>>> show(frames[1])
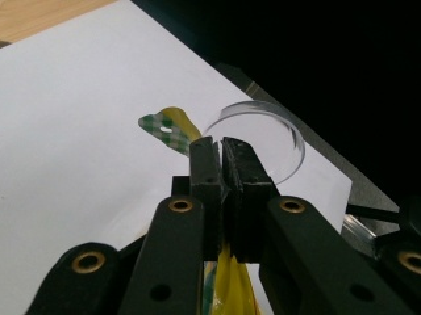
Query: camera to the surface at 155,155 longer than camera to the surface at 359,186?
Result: no
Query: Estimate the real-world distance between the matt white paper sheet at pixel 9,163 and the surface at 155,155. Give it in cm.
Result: 15.6 cm
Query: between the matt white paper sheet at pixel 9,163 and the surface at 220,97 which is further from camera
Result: the surface at 220,97
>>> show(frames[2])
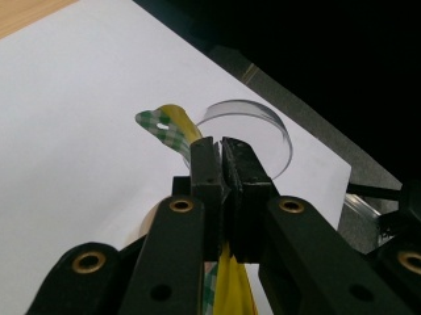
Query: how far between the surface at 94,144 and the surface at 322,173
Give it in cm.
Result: 34.0 cm
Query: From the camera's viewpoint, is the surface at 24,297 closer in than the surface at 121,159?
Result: yes
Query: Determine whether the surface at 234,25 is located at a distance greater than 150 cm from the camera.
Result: no
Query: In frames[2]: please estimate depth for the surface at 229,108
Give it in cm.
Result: 18.9 cm
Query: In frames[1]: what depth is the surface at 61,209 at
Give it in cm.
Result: 27.2 cm
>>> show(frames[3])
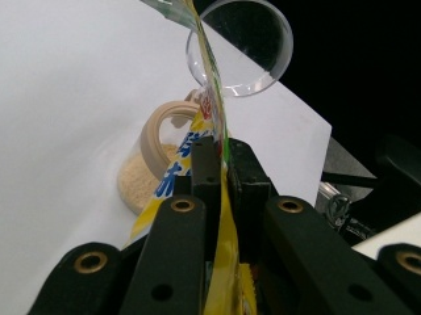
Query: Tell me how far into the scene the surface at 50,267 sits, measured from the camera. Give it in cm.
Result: 21.5 cm
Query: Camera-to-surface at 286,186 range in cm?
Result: 39.2 cm
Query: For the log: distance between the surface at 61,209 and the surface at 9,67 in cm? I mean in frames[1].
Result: 18.7 cm
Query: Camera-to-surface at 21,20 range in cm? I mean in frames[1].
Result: 38.1 cm
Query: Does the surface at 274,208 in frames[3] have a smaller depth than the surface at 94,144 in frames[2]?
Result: yes
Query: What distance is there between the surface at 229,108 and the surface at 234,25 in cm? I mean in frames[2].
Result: 99.8 cm
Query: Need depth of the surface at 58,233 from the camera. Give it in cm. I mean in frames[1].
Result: 26.0 cm
